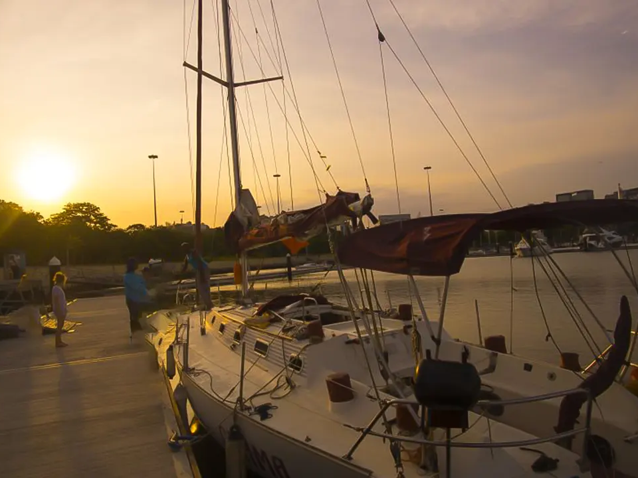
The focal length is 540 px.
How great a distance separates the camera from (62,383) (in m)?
9.56

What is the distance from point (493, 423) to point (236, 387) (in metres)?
3.28

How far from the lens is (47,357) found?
1203 centimetres

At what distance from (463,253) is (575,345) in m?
11.8

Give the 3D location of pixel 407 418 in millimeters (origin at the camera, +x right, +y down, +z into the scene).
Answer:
(712, 1452, 4387)

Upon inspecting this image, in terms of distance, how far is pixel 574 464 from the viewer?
4.17 m

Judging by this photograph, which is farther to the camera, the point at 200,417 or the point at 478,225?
the point at 200,417

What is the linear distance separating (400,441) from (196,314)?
8640 millimetres

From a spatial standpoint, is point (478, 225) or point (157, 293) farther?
point (157, 293)

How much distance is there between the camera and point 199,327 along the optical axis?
35.5ft

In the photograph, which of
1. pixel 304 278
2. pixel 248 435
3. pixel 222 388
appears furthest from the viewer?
pixel 304 278

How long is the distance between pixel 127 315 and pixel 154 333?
694 centimetres

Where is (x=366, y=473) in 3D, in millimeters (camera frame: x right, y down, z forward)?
(371, 1853, 4267)

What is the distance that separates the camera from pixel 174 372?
8.61m

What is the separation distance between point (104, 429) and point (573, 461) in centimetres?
564

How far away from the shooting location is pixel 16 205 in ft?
176

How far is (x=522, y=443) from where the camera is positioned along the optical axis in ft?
12.1

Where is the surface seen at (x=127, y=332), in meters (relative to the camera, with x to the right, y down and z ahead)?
(-5.55, 2.71, 15.31)

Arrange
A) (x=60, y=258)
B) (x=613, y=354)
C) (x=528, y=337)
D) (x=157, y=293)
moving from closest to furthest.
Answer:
(x=613, y=354) → (x=528, y=337) → (x=157, y=293) → (x=60, y=258)

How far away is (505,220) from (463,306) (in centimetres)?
1993

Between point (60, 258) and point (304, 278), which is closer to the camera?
point (304, 278)

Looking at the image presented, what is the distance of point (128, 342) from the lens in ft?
44.6

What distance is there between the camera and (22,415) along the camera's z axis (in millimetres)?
7760
